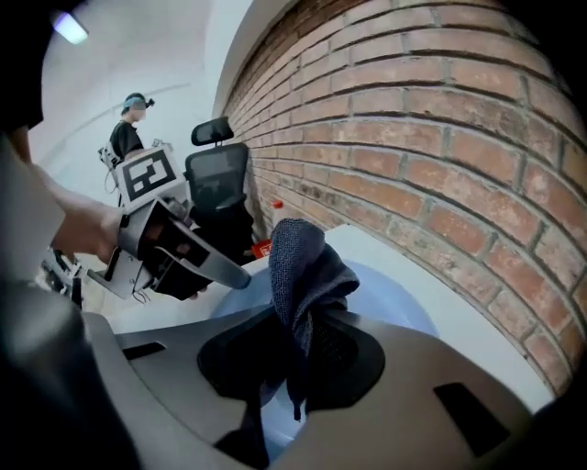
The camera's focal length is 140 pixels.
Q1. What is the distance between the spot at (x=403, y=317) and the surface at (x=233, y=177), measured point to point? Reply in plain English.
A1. 101.1 cm

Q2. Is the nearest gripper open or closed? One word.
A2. Closed

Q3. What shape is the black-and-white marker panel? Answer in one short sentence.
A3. The marker panel is square.

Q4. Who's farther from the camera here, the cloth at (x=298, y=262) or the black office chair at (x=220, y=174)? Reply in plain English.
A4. The black office chair is further.

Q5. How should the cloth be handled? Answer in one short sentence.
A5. Keep a firm pinch on the bunched fabric so it doesn't slip, and let the loose end hang freely.

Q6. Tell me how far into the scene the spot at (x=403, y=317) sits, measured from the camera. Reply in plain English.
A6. Approximately 13.2 cm.

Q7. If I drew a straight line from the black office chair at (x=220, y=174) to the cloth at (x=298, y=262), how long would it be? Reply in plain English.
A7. 99.3 cm or so.

